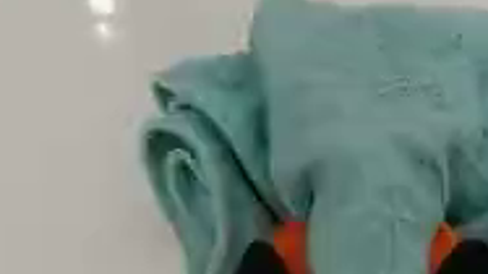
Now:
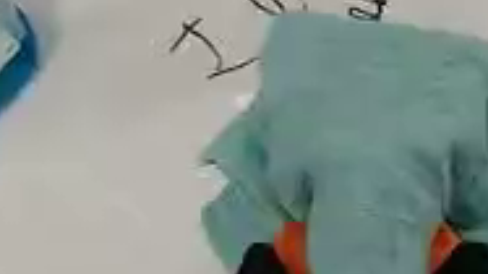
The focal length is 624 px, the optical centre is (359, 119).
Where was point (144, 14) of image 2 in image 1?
out of view
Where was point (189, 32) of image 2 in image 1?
out of view
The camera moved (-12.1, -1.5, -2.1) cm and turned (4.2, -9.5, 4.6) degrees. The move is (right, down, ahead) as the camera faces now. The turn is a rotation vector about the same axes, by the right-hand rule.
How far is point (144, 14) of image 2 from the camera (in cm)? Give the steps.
Match in image 1: out of view, so can't triangulate
Depth by eye ≈ 37.9 cm
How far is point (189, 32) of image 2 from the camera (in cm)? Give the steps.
Match in image 1: out of view, so can't triangulate
Depth by eye ≈ 36.4 cm
